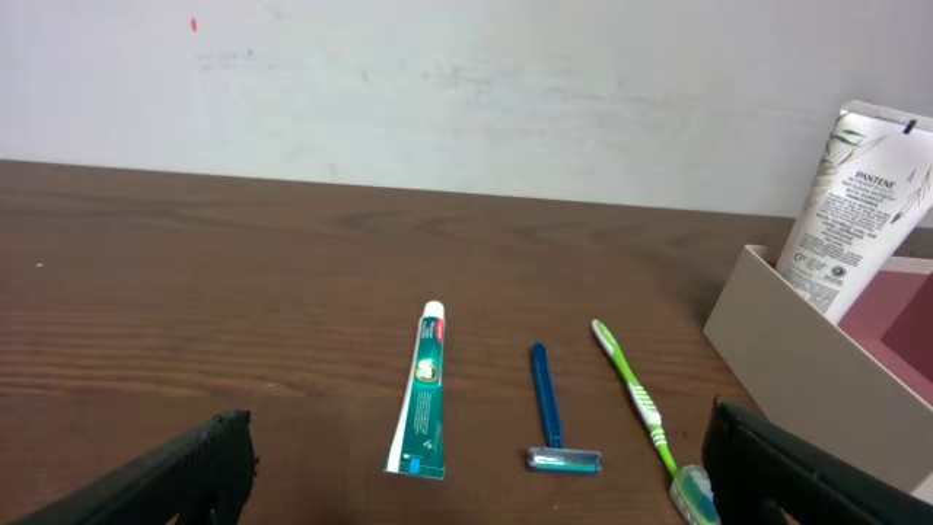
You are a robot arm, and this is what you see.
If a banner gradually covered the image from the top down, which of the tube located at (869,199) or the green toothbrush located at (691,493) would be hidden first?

the tube

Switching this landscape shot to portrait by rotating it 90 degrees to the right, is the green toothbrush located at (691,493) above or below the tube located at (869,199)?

above

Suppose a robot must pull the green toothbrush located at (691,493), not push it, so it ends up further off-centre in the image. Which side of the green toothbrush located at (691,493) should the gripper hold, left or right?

right

